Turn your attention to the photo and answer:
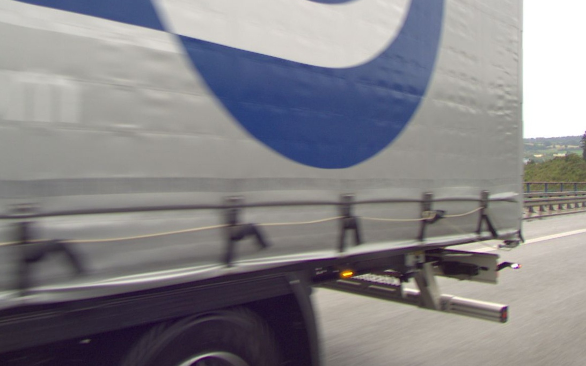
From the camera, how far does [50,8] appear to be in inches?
59.7

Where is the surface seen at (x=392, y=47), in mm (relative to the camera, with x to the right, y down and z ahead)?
(500, -673, 2832)

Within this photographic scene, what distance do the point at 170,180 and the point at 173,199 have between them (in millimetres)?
120

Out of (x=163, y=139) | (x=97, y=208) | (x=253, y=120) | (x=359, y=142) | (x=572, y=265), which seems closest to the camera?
(x=97, y=208)

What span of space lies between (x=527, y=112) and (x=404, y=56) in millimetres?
1677

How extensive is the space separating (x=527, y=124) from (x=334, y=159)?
7.70ft

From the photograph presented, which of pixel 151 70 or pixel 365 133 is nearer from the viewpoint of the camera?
pixel 151 70

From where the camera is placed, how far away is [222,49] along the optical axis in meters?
1.86

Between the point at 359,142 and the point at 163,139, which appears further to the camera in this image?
the point at 359,142

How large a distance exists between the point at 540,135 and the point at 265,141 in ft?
8.97

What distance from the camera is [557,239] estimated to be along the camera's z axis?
14022 millimetres

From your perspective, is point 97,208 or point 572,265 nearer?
point 97,208

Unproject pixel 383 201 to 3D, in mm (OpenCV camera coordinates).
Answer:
(449, 90, 2785)

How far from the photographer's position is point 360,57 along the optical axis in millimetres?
2671

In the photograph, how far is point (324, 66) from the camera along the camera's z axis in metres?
2.41

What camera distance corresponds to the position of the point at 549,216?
22873 millimetres

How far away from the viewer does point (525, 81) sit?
4151 mm

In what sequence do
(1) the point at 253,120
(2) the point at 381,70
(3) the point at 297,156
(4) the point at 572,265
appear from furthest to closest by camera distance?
(4) the point at 572,265 > (2) the point at 381,70 > (3) the point at 297,156 > (1) the point at 253,120

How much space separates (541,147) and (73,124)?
11.6 feet

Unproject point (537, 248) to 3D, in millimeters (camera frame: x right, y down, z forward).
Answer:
(5143, 1335, 12202)

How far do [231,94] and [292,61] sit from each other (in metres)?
0.26

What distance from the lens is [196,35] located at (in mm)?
1941

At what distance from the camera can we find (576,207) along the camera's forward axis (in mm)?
27459
